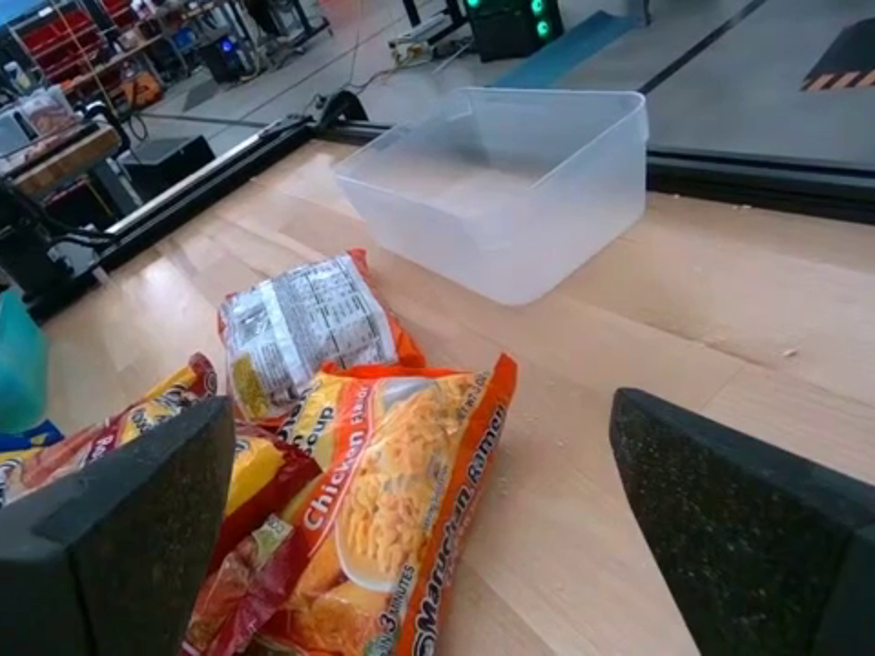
Is the gripper's aim off the orange-red Maruchan packet at column 396, row 427 by no more than 3cm?
no
Hey, is the red-and-yellow Maruchan packet at column 312, row 319 within 50cm of your fingertips right now?
yes
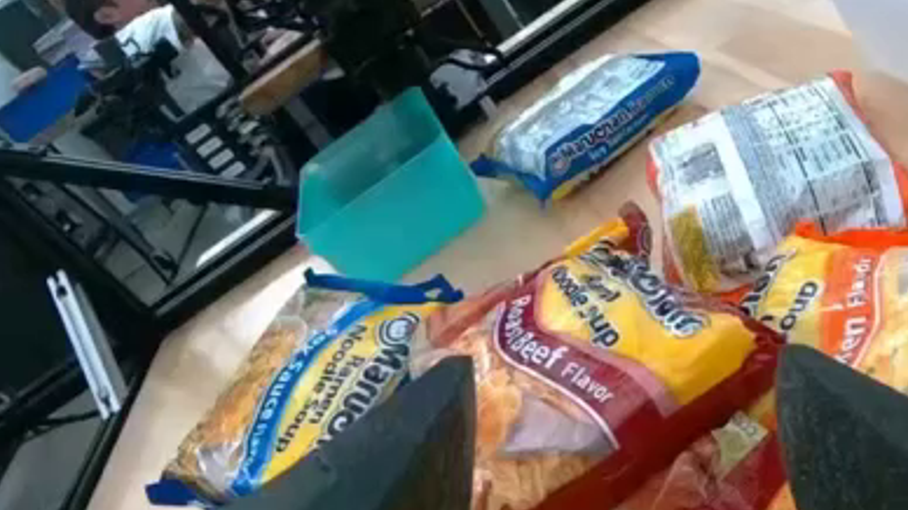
Is the gripper's aim off the red-and-yellow Maruchan packet at column 623, row 361 by no more than 3cm?
no
